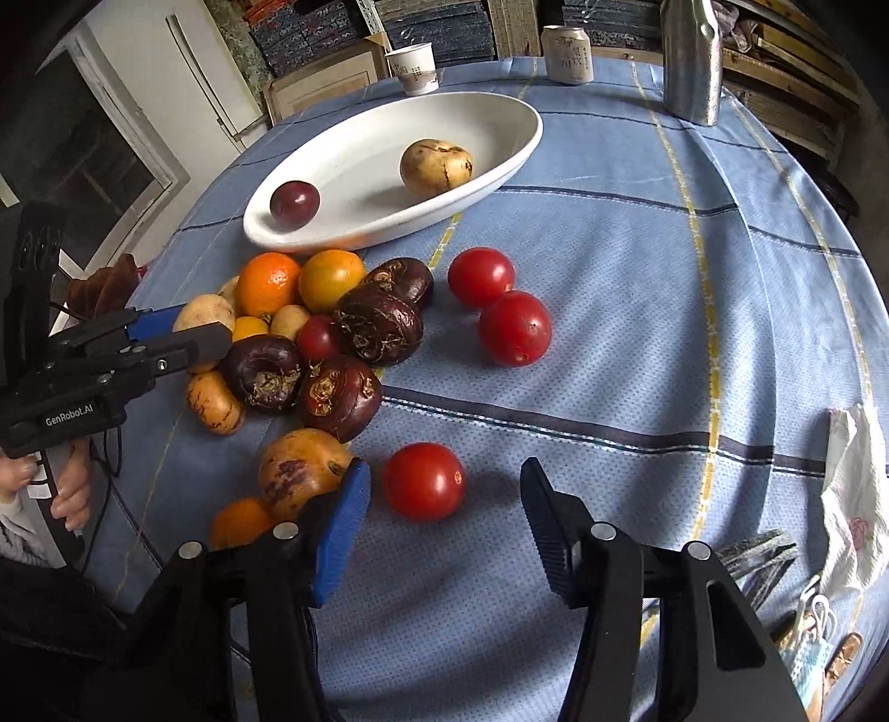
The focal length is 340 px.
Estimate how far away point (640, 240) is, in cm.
16.5
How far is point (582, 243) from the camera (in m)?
0.174
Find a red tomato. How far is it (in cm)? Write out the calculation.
Pixel: (424, 480)
Edges: (383, 482), (464, 482)
Apparent size = 464 - 383 = 81 px
True size ≈ 2.9 cm
Distance = focal length × true size / apparent size = 340 × 2.9 / 81 = 12.2 cm
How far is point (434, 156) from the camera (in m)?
0.177
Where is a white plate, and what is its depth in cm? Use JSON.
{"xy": [353, 161], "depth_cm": 28.2}
